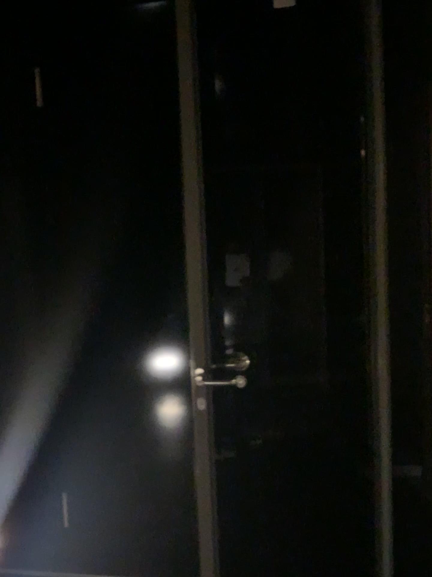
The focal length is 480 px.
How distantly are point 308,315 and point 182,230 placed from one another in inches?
24.2

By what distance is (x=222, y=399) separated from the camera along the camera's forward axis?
203cm

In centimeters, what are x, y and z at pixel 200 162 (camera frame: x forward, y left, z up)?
(178, 5, 44)

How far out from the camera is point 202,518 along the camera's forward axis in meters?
2.02

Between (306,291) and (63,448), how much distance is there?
1.29m

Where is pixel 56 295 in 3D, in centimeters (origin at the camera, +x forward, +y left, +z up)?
(213, 70, -6)

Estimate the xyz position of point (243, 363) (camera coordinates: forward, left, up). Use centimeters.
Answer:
(195, -11, -32)

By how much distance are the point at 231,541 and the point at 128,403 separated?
0.73 metres

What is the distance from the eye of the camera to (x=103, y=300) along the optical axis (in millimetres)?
2096

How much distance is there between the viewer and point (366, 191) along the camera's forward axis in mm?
1768

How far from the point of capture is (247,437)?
2029mm

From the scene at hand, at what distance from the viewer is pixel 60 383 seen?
7.08 ft

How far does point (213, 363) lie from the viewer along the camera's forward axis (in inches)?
76.3

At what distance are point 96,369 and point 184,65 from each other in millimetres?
1291

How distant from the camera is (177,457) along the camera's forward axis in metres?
2.09

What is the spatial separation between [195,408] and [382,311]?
81cm

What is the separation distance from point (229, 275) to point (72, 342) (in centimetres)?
78

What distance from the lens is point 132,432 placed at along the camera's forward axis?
6.95 feet
